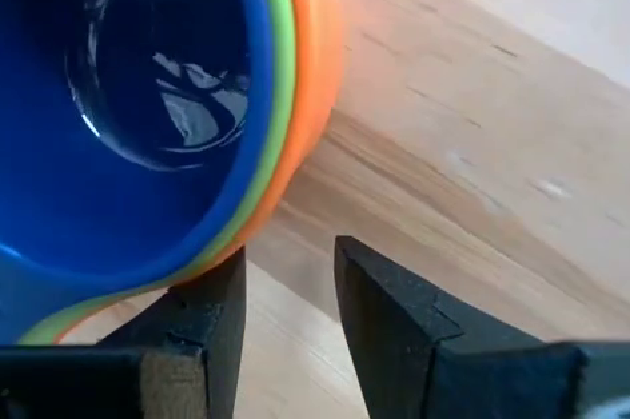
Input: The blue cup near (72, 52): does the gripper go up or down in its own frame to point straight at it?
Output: up
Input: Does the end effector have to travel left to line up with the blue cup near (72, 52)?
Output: yes
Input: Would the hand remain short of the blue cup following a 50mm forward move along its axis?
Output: no
